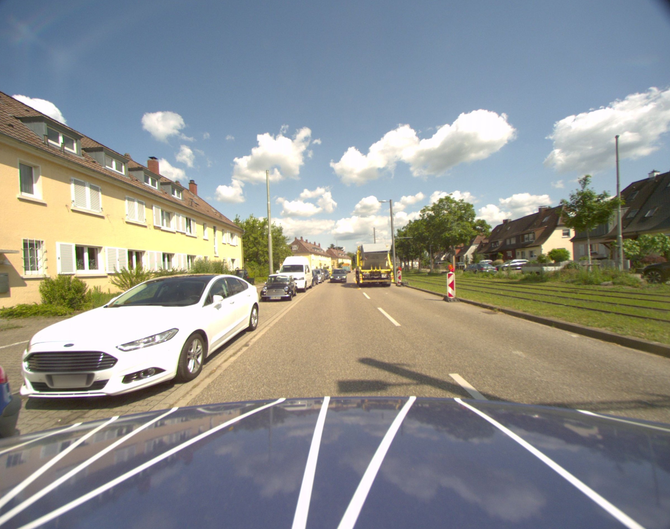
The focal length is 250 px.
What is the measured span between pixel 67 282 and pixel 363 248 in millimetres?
15680

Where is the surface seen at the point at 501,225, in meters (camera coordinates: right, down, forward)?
(36.17, -8.41, 56.79)

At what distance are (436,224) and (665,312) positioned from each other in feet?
93.3

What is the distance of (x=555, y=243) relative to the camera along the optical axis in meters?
37.4

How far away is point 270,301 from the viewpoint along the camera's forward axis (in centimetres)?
1283

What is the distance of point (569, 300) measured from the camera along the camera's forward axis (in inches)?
392

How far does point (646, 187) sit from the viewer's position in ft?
91.7

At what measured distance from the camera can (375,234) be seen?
54650 millimetres

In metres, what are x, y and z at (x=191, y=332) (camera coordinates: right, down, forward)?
(-2.09, 0.99, 3.58)

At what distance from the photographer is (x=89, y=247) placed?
11373mm

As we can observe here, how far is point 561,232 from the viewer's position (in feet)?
122

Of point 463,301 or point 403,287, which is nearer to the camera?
point 463,301

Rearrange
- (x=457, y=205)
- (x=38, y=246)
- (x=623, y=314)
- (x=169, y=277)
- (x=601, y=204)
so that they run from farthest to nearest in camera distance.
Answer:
(x=457, y=205), (x=601, y=204), (x=169, y=277), (x=38, y=246), (x=623, y=314)

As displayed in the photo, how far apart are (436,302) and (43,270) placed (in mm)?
15950

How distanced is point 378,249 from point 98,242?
1561 cm

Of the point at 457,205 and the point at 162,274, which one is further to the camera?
the point at 457,205

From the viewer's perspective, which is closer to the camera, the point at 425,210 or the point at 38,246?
the point at 38,246

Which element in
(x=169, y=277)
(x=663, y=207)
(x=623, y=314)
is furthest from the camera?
(x=663, y=207)

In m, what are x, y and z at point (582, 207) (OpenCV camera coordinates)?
(15.26, -3.47, 16.27)

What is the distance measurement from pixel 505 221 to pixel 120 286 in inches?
2492

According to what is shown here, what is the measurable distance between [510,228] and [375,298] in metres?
50.6

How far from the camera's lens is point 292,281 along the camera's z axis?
538 inches

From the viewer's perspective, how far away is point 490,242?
55959mm
